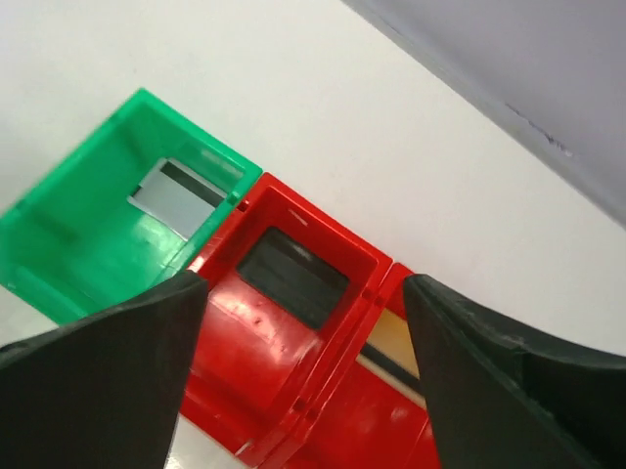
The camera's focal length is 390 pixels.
Prompt: Say which is nearer to the lens: the spot at column 507, row 133 or the spot at column 73, row 399.
Response: the spot at column 73, row 399

Prompt: Which of the spot at column 433, row 304 and the spot at column 331, row 447 is at the front, depth-wise?
Response: the spot at column 433, row 304

Prompt: Find the distance between the spot at column 294, row 263 and the camera. (in millimeters)
Response: 349 mm

Prompt: Tell me how far into the scene the spot at column 98, row 244 sits, measured from the camera. (in millimeters)
Response: 332 mm

